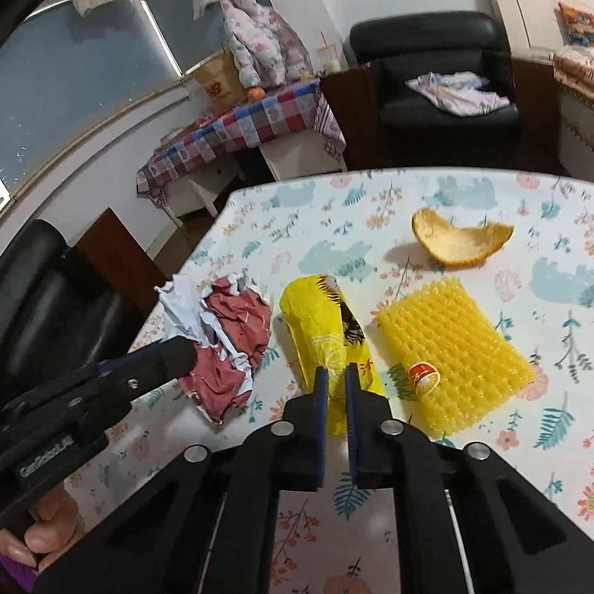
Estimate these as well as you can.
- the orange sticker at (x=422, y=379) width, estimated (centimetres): 1.4
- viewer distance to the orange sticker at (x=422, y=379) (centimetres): 12.5
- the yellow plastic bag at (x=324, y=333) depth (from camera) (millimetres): 139
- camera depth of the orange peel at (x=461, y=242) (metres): 0.177
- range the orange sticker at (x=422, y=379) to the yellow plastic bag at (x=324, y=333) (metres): 0.053
